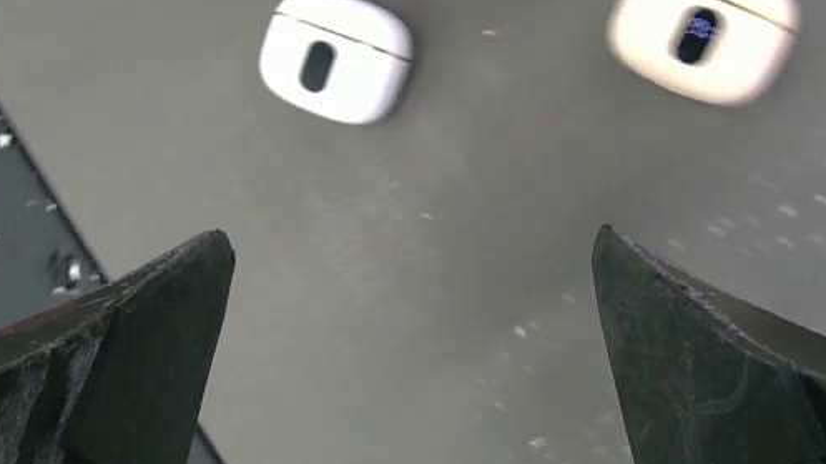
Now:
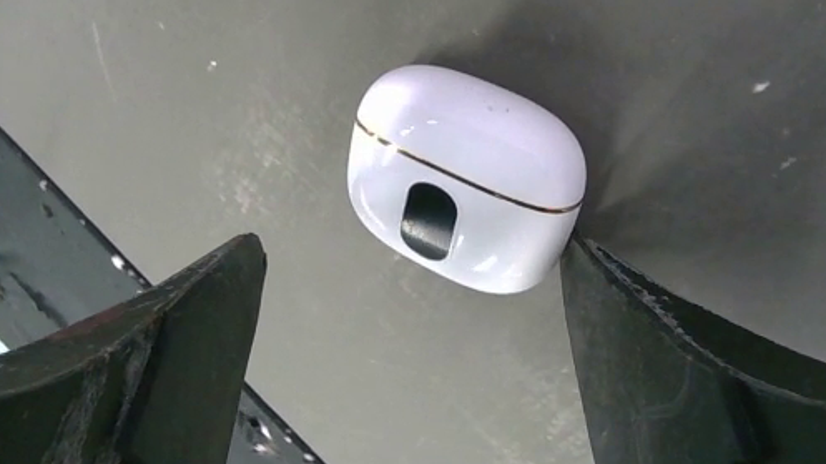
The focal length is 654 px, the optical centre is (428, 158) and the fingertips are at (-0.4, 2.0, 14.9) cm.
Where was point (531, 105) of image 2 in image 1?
[381, 9]
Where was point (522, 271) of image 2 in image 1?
[374, 103]
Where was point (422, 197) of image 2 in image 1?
[314, 50]
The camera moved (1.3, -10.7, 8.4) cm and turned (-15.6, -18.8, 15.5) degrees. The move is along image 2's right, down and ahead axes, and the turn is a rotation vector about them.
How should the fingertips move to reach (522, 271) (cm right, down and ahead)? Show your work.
Same point in image 1: (374, 103)
Lens distortion: small
With the camera's turn undone = (374, 103) rotated by (15.6, 18.8, -15.5) degrees = (554, -101)
Shift in y = -101 - 271 = -372 px
Pixels from centre = -101 - 158 = -259 px
Depth = (focal length · move down - pixels from centre · move ahead) / shift = (654 · (-10.7) - (-259) · 8.4) / (-372) = (-6997.8 - (-2175.6)) / (-372) = -4822.2 / (-372) = 13.0 cm
Right of the camera = (x - centre x) · depth / focal length = (522 - 428) · 13.0 / 654 = 1.9 cm
Down from the camera = (y - centre y) · depth / focal length = (271 - 158) · 13.0 / 654 = 2.2 cm
Offset = (right, down, depth) - fingertips = (1.9, 2.2, 13.0) - (-0.4, 2.0, 14.9) = (2.3, 0.2, -1.9) cm
Between the fingers? maybe
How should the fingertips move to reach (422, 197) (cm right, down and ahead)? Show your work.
Same point in image 1: (314, 50)
Lens distortion: small
With the camera's turn undone = (314, 50) rotated by (15.6, 18.8, -15.5) degrees = (476, -135)
Shift in y = -135 - 197 = -332 px
Pixels from centre = -135 - 158 = -293 px
Depth = (focal length · move down - pixels from centre · move ahead) / shift = (654 · (-10.7) - (-293) · 8.4) / (-332) = (-6997.8 - (-2461.2)) / (-332) = -4536.6 / (-332) = 13.7 cm
Right of the camera = (x - centre x) · depth / focal length = (422 - 428) · 13.7 / 654 = -0.1 cm
Down from the camera = (y - centre y) · depth / focal length = (197 - 158) · 13.7 / 654 = 0.8 cm
Offset = (right, down, depth) - fingertips = (-0.1, 0.8, 13.7) - (-0.4, 2.0, 14.9) = (0.3, -1.2, -1.2) cm
Between the fingers? maybe
